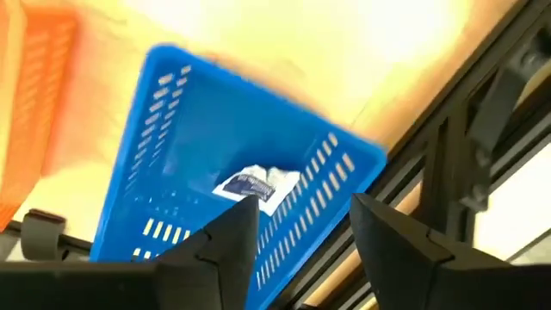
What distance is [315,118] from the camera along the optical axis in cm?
12.1

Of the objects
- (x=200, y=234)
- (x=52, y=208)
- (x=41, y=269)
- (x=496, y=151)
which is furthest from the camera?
(x=52, y=208)

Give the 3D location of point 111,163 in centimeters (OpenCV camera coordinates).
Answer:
(-11.3, 0.4, 19.2)

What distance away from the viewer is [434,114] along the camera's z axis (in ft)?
0.566

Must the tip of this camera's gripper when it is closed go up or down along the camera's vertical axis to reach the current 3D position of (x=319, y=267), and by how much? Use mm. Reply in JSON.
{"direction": "down", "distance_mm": 73}

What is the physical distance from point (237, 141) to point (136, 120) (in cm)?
7.7

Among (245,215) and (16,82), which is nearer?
(245,215)

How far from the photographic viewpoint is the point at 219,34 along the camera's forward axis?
15.3 centimetres

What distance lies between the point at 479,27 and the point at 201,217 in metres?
0.218

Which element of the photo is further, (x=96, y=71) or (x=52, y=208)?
(x=52, y=208)

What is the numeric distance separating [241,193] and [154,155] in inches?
2.47

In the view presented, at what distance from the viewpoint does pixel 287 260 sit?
180 mm

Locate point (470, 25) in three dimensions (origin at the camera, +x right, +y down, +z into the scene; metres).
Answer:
(0.109, -0.074, 0.156)

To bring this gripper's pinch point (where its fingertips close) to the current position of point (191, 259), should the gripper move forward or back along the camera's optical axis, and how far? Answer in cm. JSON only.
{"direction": "back", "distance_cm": 5.0}

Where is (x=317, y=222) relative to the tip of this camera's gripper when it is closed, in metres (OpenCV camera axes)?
(0.013, 0.020, 0.055)

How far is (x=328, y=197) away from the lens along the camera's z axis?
162 millimetres

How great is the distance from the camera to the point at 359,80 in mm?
169

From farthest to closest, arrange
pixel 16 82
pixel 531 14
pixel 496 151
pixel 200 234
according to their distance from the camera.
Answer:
pixel 496 151 → pixel 531 14 → pixel 16 82 → pixel 200 234

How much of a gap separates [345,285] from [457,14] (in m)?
0.227

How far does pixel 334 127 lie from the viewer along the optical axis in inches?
4.84

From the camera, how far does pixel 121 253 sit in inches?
6.92

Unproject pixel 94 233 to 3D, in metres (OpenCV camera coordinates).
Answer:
(-0.146, 0.062, 0.223)

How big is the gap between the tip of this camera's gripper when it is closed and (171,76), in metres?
0.084

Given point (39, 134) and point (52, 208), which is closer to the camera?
point (39, 134)

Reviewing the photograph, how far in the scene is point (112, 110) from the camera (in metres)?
0.173

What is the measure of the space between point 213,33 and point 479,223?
25.4 centimetres

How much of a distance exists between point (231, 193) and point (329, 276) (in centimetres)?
12.7
